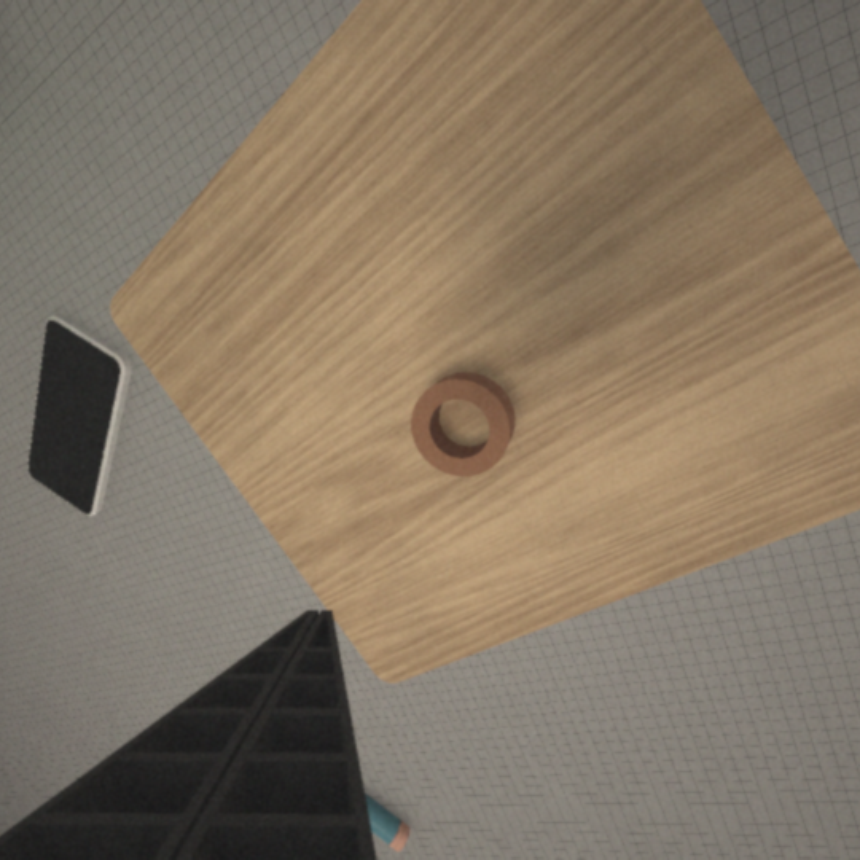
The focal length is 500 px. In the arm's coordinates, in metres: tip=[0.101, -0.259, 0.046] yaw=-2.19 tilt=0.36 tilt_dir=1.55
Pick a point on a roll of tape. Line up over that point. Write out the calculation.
Roll of tape: pixel (445, 446)
Where the gripper would land: (450, 460)
Gap right in the picture ≈ -0.004 m
Gap up in the picture ≈ 0.004 m
Picture right, in the arm's axes = (cos(yaw), sin(yaw)) = (cos(-2.19), sin(-2.19)) = (-0.580, -0.814)
Picture up, in the arm's axes = (-sin(yaw), cos(yaw)) = (0.814, -0.580)
Move = gap right × picture right + gap up × picture up = -0.004 × (-0.580, -0.814) + 0.004 × (0.814, -0.580) = (0.006, 0.001) m
Goal = tip + move = (0.101, -0.259) + (0.006, 0.001) = (0.107, -0.258) m
Distance to move = √(0.006² + 0.001²) = 0.006 m
Lined up to begin with (within 0.02 m)? 0.006 < 0.02, so yes
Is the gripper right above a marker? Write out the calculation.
Marker: pixel (387, 825)
Where the gripper would land: (450, 460)
Gap right in the picture ≈ -0.048 m
Gap up in the picture ≈ -0.310 m
Picture right, in the arm's axes = (cos(yaw), sin(yaw)) = (cos(-2.19), sin(-2.19)) = (-0.580, -0.814)
Picture up, in the arm's axes = (-sin(yaw), cos(yaw)) = (0.814, -0.580)
Move = gap right × picture right + gap up × picture up = -0.048 × (-0.580, -0.814) + (-0.310) × (0.814, -0.580) = (-0.225, 0.219) m
Goal = tip + move = (0.101, -0.259) + (-0.225, 0.219) = (-0.124, -0.040) m
Distance to move = √((-0.225)² + 0.219²) = 0.314 m
Lined up (within 0.02 m)? 0.314 ≥ 0.02, so no
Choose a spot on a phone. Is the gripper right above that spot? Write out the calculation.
Phone: pixel (77, 414)
Where the gripper would land: (450, 460)
Gap right in the picture ≈ -0.279 m
Gap up in the picture ≈ -0.002 m
Picture right, in the arm's axes = (cos(yaw), sin(yaw)) = (cos(-2.19), sin(-2.19)) = (-0.580, -0.814)
Picture up, in the arm's axes = (-sin(yaw), cos(yaw)) = (0.814, -0.580)
Move = gap right × picture right + gap up × picture up = -0.279 × (-0.580, -0.814) + (-0.002) × (0.814, -0.580) = (0.160, 0.228) m
Goal = tip + move = (0.101, -0.259) + (0.160, 0.228) = (0.261, -0.031) m
Distance to move = √(0.160² + 0.228²) = 0.279 m
Lined up (within 0.02 m)? 0.279 ≥ 0.02, so no
